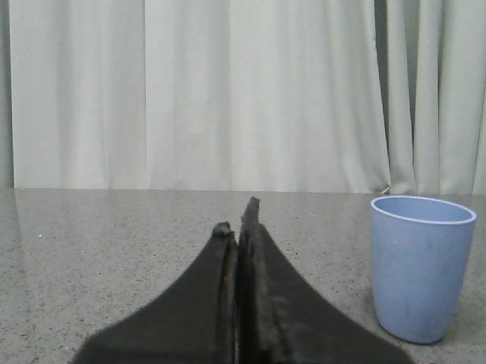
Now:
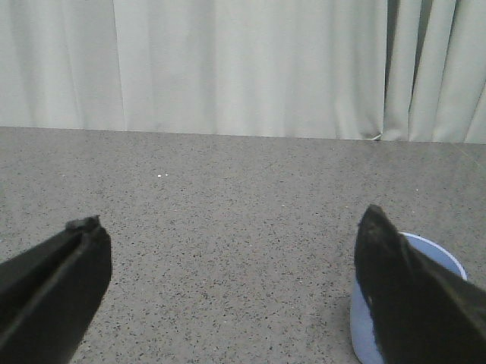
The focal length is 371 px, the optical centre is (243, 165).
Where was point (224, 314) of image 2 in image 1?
hidden
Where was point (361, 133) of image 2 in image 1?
[370, 187]
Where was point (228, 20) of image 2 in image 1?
[242, 89]
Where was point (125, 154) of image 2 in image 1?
[147, 203]
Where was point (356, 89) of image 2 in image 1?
[360, 145]
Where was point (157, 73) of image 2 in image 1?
[179, 134]
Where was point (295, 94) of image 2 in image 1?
[304, 150]
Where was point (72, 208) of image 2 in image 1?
[96, 235]
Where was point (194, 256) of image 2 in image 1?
hidden
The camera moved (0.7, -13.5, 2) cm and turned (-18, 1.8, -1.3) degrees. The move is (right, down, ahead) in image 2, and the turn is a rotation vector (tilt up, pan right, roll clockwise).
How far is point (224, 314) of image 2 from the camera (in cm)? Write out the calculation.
In image 1: hidden, so can't triangulate
Depth ≈ 37.0 cm
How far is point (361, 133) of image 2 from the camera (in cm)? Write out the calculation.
In image 1: (370, 187)
Lens distortion: small
Corrected for the turn = (370, 187) rotated by (18, -1.8, 1.3) degrees = (361, 72)
Shift in y = 72 − 133 = -61 px
Pixels from centre = 72 − 165 = -93 px
Depth = (focal length × move down − pixels from centre × move ahead) ÷ shift = (371 × (-13.5) − (-93) × 2) ÷ (-61) = (-5008.5 − (-186)) ÷ (-61) = -4822.5 ÷ (-61) = 79.1 cm
